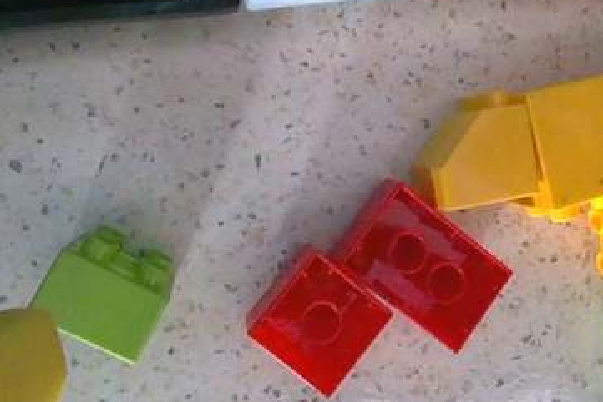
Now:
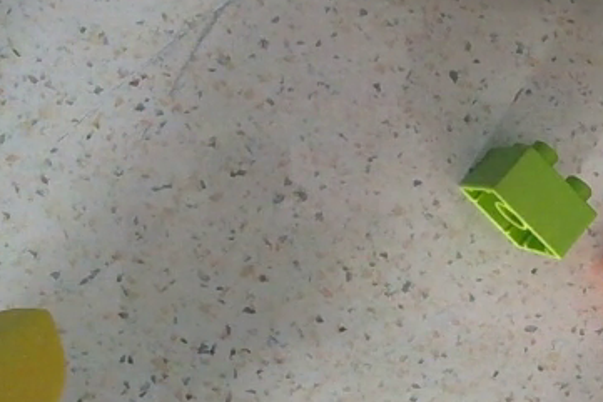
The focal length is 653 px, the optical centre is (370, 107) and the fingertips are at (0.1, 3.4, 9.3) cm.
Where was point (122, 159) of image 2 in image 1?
out of view
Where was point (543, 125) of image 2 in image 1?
[142, 189]
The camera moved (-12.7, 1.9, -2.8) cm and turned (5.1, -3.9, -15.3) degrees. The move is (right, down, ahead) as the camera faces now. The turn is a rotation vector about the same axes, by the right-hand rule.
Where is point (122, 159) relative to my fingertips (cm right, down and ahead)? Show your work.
In image 1: out of view, so can't triangulate
Depth: about 20.7 cm
Right of the camera = (x - centre x) * depth / focal length = (122 - 370) * 20.7 / 653 = -7.9 cm
Down from the camera = (y - centre y) * depth / focal length = (159 - 107) * 20.7 / 653 = 1.6 cm
Offset = (right, down, depth) - fingertips = (-7.9, 1.6, 20.7) - (0.1, 3.4, 9.3) = (-8.0, -1.8, 11.4) cm
Between the fingers? no
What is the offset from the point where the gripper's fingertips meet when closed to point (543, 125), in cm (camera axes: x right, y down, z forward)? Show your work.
In image 1: (142, 189)
Lens distortion: small
With the camera's turn undone = (142, 189) rotated by (-5.1, 3.9, 15.3) degrees = (167, 189)
Parallax in x = 167 - 543 = -376 px
Pixels from centre = 167 - 370 = -203 px
Depth = (focal length * move right - pixels from centre * move ahead) / parallax = (653 * (-12.7) - (-203) * (-2.8)) / (-376) = (-8293.1 - 568.4) / (-376) = -8861.5 / (-376) = 23.6 cm
Right of the camera = (x - centre x) * depth / focal length = (543 - 370) * 23.6 / 653 = 6.3 cm
Down from the camera = (y - centre y) * depth / focal length = (125 - 107) * 23.6 / 653 = 0.7 cm
Offset = (right, down, depth) - fingertips = (6.3, 0.7, 23.6) - (0.1, 3.4, 9.3) = (6.2, -2.7, 14.3) cm
Between the fingers? no
